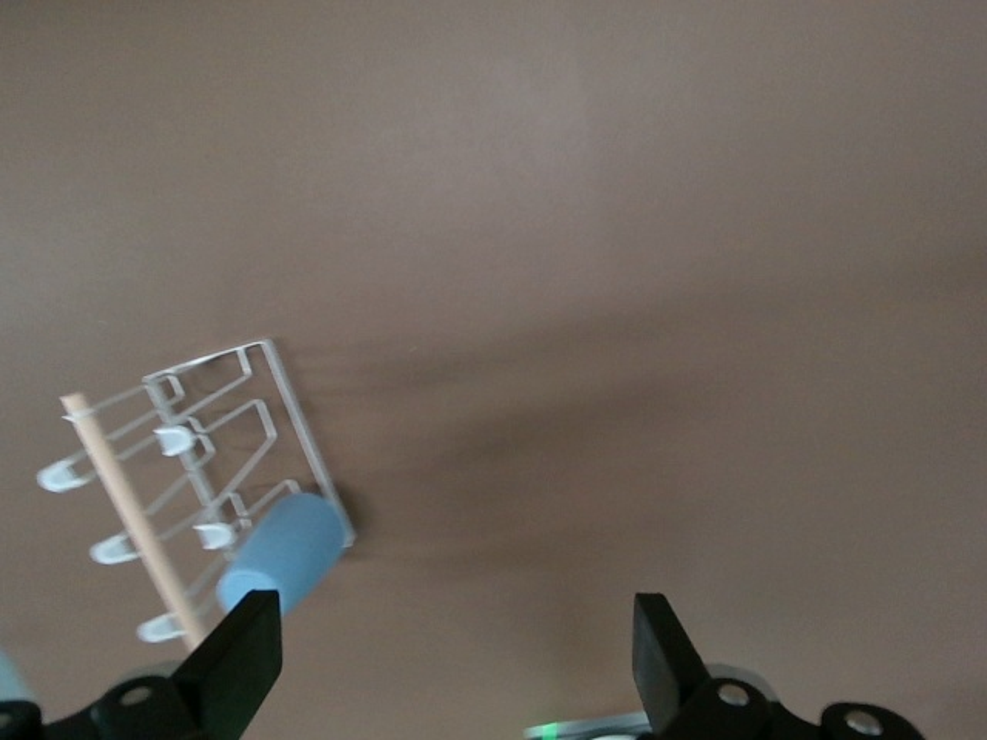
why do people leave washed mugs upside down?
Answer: So the water drains out
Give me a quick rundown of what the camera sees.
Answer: A white wire rack with a light wooden rod across it sits on a plain brown surface, with a blue cup on it. Black gripper fingers show at the bottom left and right, and bits of other objects peek in at the bottom edge. The rest of the surface is mostly empty, with soft shadows to the right of the rack.
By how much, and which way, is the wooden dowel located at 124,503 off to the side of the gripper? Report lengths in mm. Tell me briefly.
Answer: 265 millimetres to the left.
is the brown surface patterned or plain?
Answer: Plain, with soft shadows
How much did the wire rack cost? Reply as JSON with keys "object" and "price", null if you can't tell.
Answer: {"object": "wire rack", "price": null}
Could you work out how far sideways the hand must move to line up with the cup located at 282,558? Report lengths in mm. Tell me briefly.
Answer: My estimate is 170 millimetres to the left.
